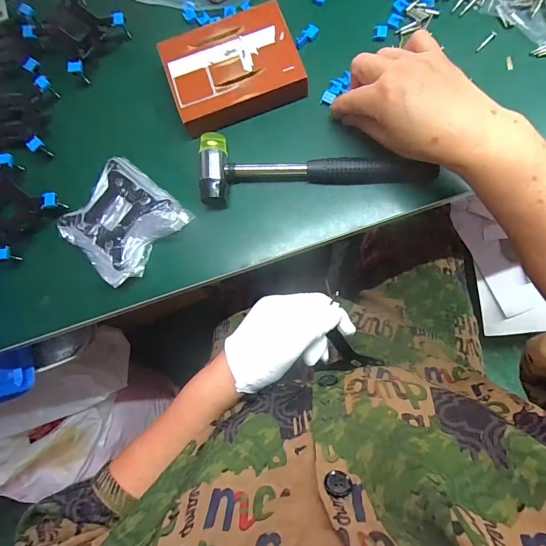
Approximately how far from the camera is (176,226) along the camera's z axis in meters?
0.36

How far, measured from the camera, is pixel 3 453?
0.65 metres

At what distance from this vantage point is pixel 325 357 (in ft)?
1.14

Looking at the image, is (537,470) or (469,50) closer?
(537,470)

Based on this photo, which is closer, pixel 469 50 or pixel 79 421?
pixel 469 50

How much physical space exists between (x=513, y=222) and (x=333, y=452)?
23.1 cm

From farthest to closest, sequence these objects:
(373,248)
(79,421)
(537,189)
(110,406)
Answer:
(110,406) > (79,421) > (373,248) > (537,189)

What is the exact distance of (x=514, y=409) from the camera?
263 millimetres

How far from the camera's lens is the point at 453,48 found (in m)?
0.36

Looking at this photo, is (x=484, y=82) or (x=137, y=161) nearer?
(x=484, y=82)

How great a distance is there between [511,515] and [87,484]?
35.6 centimetres

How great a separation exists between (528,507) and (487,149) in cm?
23.6

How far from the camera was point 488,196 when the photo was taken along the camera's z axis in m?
0.27

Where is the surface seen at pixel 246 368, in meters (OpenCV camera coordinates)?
(-0.023, 0.084, 0.306)

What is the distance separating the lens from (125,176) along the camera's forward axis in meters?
0.37

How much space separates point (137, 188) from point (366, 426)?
1.026ft

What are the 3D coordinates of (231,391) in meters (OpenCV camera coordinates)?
(-0.037, 0.107, 0.312)

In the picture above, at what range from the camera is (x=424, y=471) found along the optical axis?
19.6 cm

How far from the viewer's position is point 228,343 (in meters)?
0.32

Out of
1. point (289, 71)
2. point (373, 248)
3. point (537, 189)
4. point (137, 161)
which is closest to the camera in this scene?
point (537, 189)

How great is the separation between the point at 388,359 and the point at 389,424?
0.16 m

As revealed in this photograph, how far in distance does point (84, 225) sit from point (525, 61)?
1.634ft

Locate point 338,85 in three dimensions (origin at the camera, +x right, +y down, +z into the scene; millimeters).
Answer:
(73, -208, 373)
